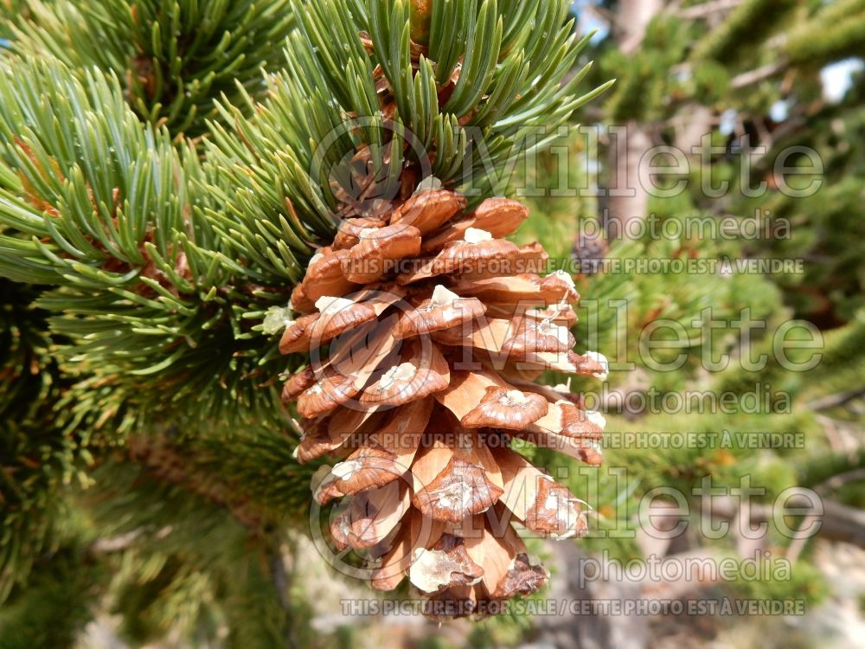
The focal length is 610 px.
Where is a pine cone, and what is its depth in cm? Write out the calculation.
Pixel: (439, 397)
Edges: (415, 196), (467, 612)
Size in pixels = sqrt((467 - 415)^2 + (612 - 196)^2) = 419 px
Real size ≈ 8.0 cm
Depth = focal length * real size / size in pixels = 610 * 8.0 / 419 = 11.6 cm
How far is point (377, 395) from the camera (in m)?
0.11
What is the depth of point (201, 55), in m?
0.16
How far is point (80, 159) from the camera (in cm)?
11.5
